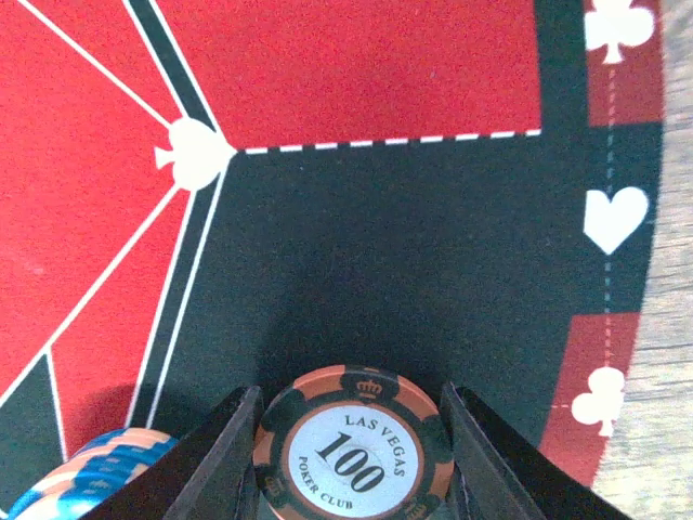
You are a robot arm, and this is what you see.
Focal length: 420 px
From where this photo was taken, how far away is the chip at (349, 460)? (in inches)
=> 3.2
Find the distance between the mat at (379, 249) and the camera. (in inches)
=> 3.8
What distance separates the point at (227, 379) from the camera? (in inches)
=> 3.9
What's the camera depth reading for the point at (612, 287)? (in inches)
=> 3.7
